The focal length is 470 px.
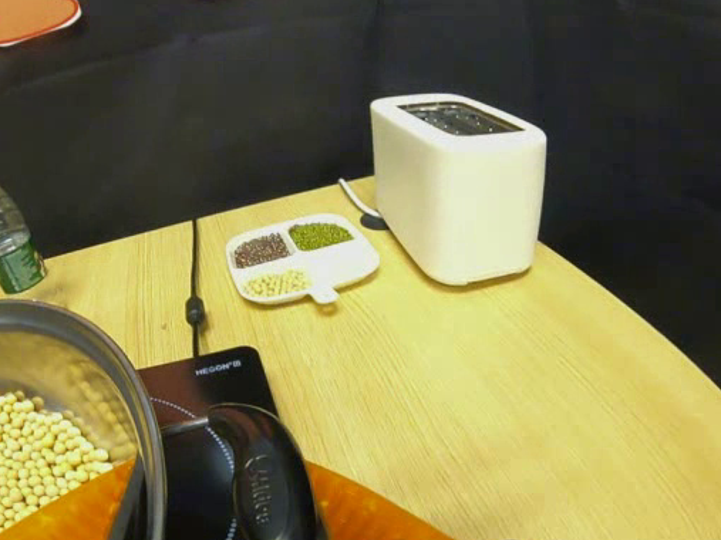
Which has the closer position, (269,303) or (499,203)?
(499,203)

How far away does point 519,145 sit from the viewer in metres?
0.339

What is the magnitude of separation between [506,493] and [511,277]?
0.243 m

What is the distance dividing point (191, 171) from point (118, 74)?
199 mm

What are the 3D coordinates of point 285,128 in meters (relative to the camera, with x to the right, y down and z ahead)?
(-0.103, -0.241, 0.653)

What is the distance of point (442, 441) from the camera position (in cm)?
29.2

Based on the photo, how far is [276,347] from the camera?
38.6 cm

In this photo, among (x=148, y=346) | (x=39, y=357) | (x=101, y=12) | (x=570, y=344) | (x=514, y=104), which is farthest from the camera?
(x=514, y=104)

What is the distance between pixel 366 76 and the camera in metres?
0.654

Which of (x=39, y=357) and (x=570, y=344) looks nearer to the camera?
(x=39, y=357)

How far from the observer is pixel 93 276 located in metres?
0.524

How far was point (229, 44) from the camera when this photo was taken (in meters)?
0.551

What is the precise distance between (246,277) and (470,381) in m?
0.257

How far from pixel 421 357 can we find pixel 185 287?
0.277 metres

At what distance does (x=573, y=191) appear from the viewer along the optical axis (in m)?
0.840

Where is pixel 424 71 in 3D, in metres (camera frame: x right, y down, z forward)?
(0.129, -0.359, 0.686)

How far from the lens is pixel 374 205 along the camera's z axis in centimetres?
58.7

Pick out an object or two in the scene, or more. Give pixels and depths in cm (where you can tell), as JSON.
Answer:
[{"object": "wooden table", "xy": [516, 395], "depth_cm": 31.8}, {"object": "induction cooktop", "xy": [211, 382]}]
